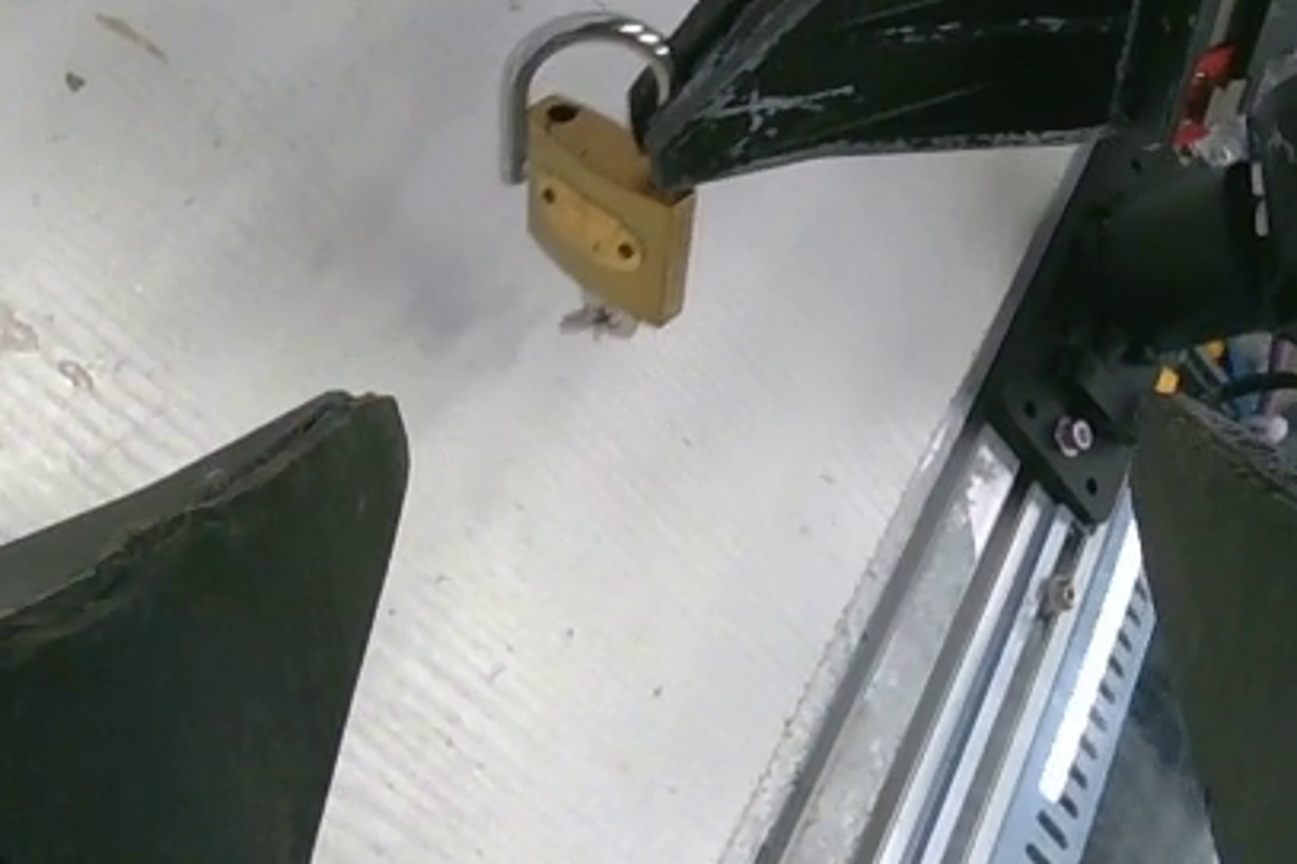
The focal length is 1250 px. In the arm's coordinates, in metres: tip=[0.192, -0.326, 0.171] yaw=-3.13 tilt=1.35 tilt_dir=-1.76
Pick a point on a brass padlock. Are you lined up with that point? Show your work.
Brass padlock: at (613, 227)
Where the gripper would land if it went straight down: (280, 571)
Gap right in the image ≈ 0.018 m
Gap up in the image ≈ 0.052 m
Image right, in the arm's axes = (cos(yaw), sin(yaw)) = (cos(-3.13), sin(-3.13)) = (-1.000, -0.012)
Image up, in the arm's axes = (-sin(yaw), cos(yaw)) = (0.012, -1.000)
Move = gap right × image right + gap up × image up = 0.018 × (-1.000, -0.012) + 0.052 × (0.012, -1.000) = (-0.017, -0.052) m
Target = tip + move = (0.192, -0.326) + (-0.017, -0.052) = (0.175, -0.378) m
Distance to move = √((-0.017)² + (-0.052)²) = 0.055 m
Lined up (within 0.02 m)? 0.055 ≥ 0.02, so no
